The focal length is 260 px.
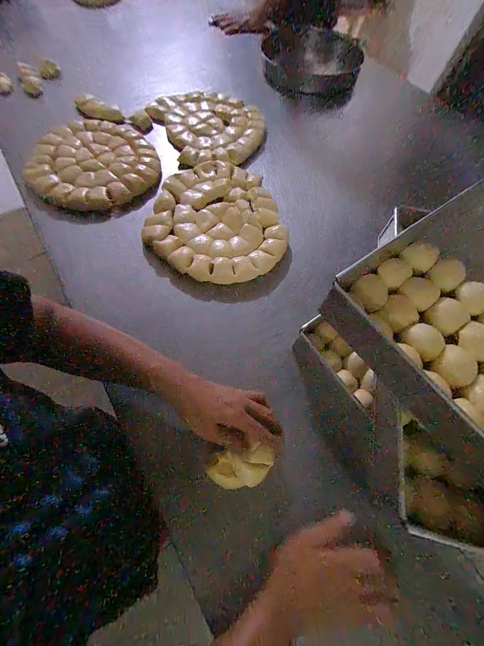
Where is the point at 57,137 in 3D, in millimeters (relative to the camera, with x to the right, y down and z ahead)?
(-411, -414, 568)

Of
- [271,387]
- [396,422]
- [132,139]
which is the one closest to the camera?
[396,422]

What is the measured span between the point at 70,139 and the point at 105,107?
13.8 cm

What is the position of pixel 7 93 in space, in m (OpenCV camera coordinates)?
(-0.649, -0.633, 0.705)

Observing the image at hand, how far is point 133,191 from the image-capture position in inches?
21.33

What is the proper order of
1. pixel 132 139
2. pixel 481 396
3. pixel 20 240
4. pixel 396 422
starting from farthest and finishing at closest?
pixel 132 139 → pixel 20 240 → pixel 396 422 → pixel 481 396

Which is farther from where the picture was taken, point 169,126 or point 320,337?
point 169,126

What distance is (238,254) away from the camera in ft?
1.524

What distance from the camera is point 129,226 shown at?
496 mm

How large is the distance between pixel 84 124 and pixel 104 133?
0.052 metres

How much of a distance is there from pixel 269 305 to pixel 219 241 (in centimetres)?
15.5

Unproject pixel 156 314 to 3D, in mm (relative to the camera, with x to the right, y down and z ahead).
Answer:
(-147, -15, 437)

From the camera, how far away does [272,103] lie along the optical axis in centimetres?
57.3

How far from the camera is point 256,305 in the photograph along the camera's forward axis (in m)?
0.444

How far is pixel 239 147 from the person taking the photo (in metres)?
0.598

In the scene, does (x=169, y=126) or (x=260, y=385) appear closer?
(x=260, y=385)

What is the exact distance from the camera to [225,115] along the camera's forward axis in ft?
2.189

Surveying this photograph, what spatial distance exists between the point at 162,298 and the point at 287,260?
9.31 inches

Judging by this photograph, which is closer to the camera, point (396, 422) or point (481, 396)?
point (481, 396)

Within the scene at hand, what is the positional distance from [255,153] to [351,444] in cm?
64.0

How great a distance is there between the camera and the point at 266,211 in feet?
1.673

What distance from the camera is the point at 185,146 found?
1.984ft

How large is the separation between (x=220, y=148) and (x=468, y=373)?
0.633 m
